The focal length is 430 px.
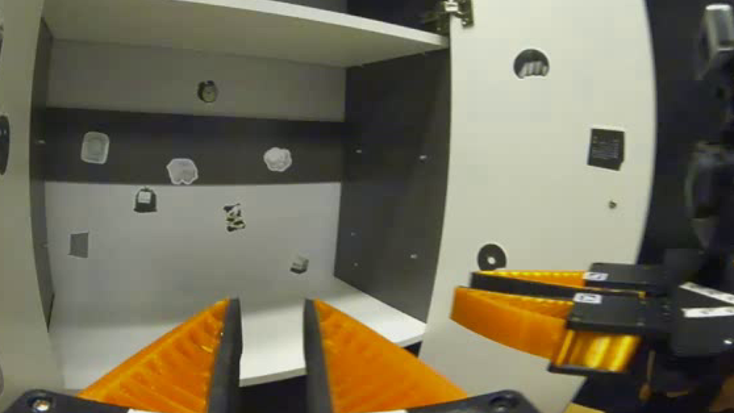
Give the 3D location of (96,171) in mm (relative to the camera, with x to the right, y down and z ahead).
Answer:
(-354, -38, 473)

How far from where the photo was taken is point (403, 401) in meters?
0.099

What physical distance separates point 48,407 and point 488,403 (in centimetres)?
10.0

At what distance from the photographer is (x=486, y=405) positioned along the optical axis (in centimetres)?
8.8

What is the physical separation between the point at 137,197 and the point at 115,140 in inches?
3.85

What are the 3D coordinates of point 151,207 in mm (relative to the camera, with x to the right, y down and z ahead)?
(-297, 11, 535)

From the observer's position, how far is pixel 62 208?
457 millimetres

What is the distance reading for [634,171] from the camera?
333 millimetres

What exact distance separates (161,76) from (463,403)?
1.841 feet

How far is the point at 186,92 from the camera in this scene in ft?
1.712

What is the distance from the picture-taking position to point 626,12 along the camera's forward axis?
30.8 cm

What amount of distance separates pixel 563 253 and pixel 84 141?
1.919 feet

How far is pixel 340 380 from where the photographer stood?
4.28 inches

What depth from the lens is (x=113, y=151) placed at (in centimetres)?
48.1

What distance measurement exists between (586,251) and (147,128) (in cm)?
55.2

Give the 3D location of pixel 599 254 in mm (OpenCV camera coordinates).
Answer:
(225, 64, 363)

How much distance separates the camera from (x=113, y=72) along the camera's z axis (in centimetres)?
44.9

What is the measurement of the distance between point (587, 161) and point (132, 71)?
0.556 metres
